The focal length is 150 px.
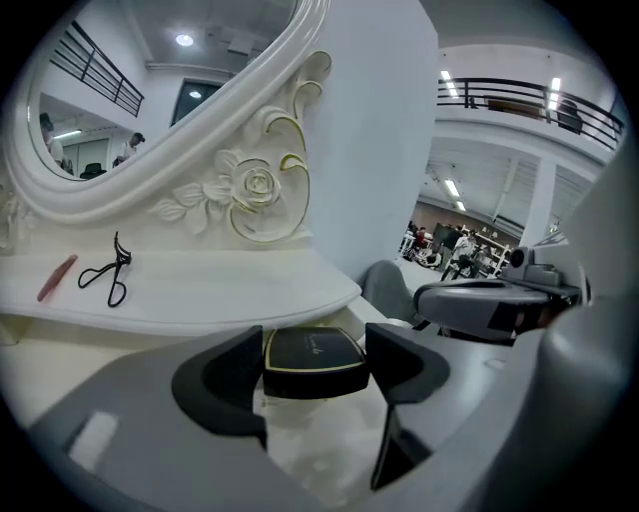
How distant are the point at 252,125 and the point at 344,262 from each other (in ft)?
1.204

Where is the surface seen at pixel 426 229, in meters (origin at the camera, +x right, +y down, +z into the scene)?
(3.396, -0.753, 4.027)

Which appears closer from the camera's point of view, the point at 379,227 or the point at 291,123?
the point at 291,123

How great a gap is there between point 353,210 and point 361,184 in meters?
0.067

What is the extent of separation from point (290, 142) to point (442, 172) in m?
4.377

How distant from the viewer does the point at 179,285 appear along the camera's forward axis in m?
0.119

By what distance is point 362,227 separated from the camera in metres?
0.405

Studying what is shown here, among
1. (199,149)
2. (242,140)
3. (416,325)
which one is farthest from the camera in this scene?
(416,325)

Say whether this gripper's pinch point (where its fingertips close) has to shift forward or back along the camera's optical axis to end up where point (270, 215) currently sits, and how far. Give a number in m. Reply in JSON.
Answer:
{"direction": "forward", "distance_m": 0.105}

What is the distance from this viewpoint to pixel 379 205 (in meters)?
0.409

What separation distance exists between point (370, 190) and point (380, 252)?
23.7cm

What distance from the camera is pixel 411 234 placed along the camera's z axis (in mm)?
4285

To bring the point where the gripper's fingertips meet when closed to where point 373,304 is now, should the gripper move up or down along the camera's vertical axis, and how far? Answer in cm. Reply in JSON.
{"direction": "down", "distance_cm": 11.6}

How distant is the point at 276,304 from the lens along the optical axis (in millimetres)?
142

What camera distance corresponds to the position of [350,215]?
1.181 ft

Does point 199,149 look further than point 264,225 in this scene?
No

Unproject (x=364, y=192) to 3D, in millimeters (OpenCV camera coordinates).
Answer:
(121, -155, 355)

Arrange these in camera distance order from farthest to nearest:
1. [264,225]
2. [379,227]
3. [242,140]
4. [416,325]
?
1. [416,325]
2. [379,227]
3. [264,225]
4. [242,140]

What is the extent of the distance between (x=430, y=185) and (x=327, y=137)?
4.636 meters

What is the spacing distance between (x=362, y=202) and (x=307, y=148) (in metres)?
0.196

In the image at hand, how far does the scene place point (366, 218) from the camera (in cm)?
39.9

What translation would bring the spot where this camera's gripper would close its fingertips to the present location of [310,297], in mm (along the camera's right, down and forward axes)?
(-15, -5, 55)

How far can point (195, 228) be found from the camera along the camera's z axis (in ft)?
0.546

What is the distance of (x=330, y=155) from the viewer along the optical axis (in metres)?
0.264

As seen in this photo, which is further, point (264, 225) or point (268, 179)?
point (264, 225)

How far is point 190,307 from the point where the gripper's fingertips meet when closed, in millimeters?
118

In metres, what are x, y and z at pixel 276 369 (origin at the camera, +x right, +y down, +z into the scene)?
(-0.023, 0.064, 0.071)
